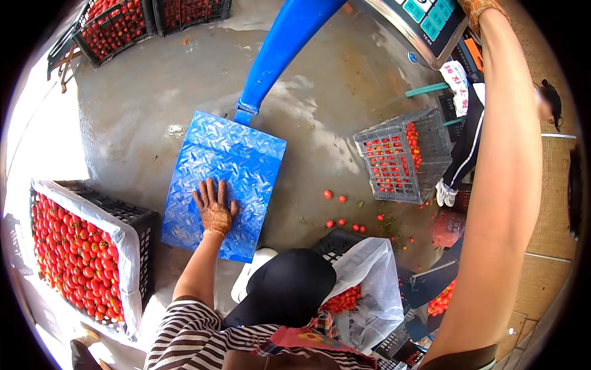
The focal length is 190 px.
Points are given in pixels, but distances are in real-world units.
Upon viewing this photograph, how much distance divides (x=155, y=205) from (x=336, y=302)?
2.796 feet

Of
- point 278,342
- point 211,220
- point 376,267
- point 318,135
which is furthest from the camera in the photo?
point 318,135

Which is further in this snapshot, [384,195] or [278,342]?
[384,195]

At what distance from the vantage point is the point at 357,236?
659mm

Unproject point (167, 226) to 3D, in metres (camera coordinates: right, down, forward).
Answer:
(-0.360, 0.096, 0.444)

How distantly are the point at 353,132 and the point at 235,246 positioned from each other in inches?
26.56

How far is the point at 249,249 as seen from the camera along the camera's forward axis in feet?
1.789

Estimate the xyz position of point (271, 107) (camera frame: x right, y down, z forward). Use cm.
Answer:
(-8.0, -31.0, 64.1)

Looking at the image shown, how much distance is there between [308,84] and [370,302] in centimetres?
101.1

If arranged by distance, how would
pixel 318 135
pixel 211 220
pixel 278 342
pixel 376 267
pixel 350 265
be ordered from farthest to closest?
pixel 318 135
pixel 376 267
pixel 350 265
pixel 211 220
pixel 278 342

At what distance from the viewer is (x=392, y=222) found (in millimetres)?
932

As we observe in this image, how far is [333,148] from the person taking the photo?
2.498 ft

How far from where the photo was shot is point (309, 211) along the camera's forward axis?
729mm

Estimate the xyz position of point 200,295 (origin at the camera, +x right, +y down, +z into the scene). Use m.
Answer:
(-0.174, 0.191, 0.283)

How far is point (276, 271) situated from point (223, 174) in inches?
11.91

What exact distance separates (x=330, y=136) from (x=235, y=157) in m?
0.421

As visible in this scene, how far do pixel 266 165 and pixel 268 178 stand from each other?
36mm

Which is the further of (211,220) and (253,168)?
(253,168)

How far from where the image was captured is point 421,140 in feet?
2.974

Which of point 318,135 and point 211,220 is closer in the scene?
point 211,220

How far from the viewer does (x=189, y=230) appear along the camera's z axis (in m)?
0.469

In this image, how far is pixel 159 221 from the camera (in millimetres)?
504

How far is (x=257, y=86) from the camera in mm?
375
